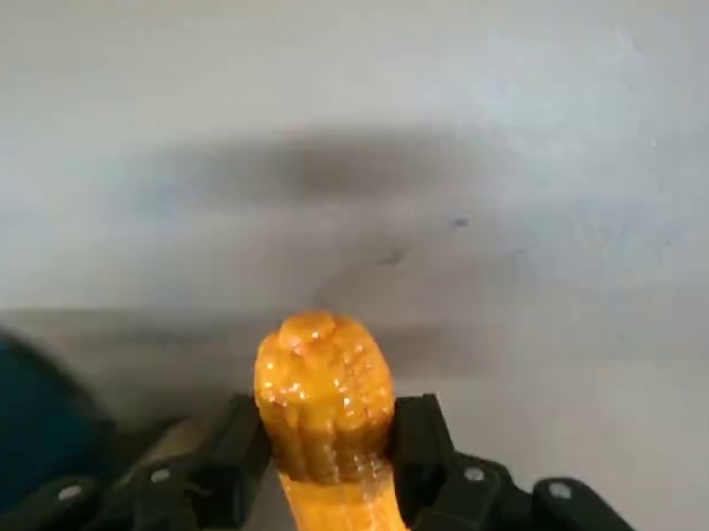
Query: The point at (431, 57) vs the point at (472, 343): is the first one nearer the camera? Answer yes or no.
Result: Yes.
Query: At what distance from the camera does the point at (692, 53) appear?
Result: Roughly 0.173 m.
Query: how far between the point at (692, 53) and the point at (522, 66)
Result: Roughly 0.064 m.
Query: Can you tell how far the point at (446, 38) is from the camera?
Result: Roughly 0.184 m.
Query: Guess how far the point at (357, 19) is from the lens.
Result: Roughly 0.186 m.
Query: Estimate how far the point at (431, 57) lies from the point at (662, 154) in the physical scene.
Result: Roughly 0.104 m.
